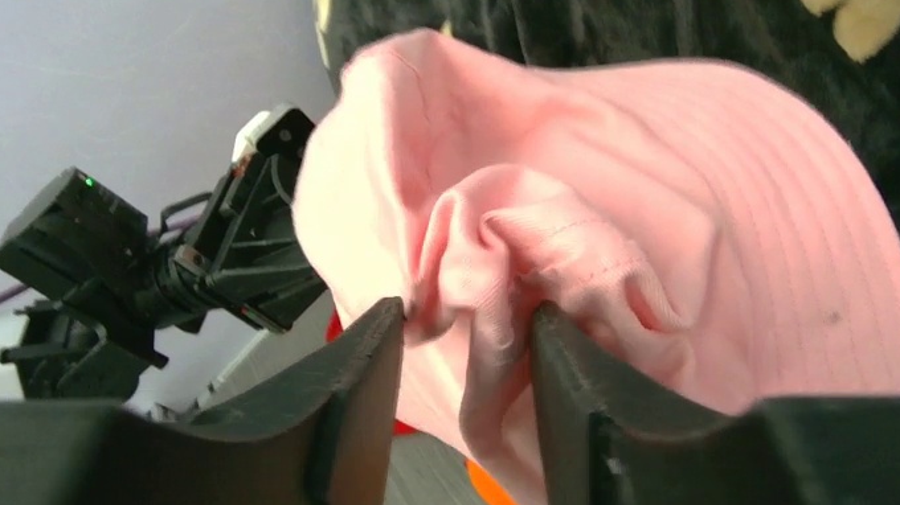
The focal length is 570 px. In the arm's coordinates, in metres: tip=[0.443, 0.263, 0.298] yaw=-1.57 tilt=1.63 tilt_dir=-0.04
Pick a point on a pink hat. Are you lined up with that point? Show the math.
Pink hat: at (639, 192)
Spot straight below the gripper: (463, 311)
Error right in the image ≈ 0.048 m
Error up in the image ≈ 0.036 m
Image right, in the arm's axes = (cos(yaw), sin(yaw)) = (cos(-1.57), sin(-1.57)) = (0.001, -1.000)
Image up, in the arm's axes = (-sin(yaw), cos(yaw)) = (1.000, 0.001)
Move = error right * image right + error up * image up = 0.048 * (0.001, -1.000) + 0.036 * (1.000, 0.001) = (0.036, -0.048) m
Goal = tip + move = (0.443, 0.263) + (0.036, -0.048) = (0.479, 0.215) m
Distance to move = sqrt(0.036^2 + (-0.048)^2) = 0.060 m
Lined up (within 0.02 m)? 0.060 >= 0.02, so no
